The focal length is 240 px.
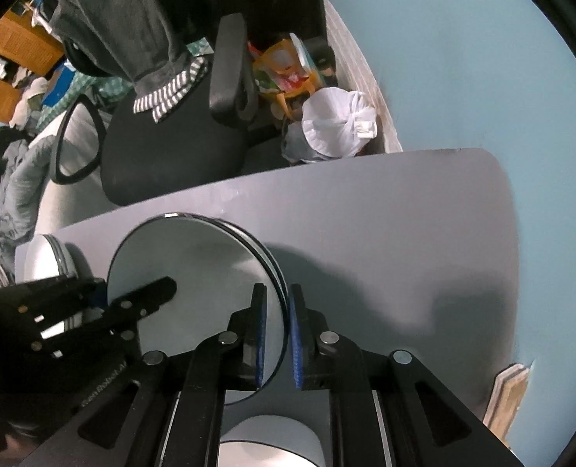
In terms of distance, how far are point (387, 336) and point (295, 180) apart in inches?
6.22

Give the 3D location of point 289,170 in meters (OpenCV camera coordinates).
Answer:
(0.001, -0.055, 0.205)

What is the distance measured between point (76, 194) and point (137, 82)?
584mm

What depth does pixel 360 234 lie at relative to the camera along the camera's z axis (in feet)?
0.628

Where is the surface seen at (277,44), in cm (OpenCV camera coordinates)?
(-2.3, -59.7, 58.1)

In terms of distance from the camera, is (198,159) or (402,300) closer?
(402,300)

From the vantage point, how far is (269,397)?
195 millimetres

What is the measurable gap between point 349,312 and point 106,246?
0.947ft

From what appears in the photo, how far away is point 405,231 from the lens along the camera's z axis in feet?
0.608

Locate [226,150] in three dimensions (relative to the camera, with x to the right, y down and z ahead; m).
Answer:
(-0.127, -0.173, 0.466)

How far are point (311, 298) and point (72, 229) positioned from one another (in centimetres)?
35.3

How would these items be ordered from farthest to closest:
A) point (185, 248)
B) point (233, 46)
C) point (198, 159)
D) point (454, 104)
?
point (198, 159)
point (233, 46)
point (454, 104)
point (185, 248)

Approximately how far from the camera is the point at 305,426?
0.604 ft

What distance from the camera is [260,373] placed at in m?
0.070

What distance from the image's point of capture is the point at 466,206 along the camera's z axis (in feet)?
0.574

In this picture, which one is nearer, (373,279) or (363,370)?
(363,370)

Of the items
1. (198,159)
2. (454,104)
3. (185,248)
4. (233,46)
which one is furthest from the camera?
(198,159)

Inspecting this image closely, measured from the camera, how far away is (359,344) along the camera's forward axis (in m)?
0.185

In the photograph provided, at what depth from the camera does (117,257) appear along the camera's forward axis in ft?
0.386

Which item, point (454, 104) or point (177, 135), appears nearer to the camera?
point (454, 104)

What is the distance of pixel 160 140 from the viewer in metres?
0.494

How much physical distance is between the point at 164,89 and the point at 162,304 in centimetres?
59.1

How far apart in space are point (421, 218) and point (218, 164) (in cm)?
41.1
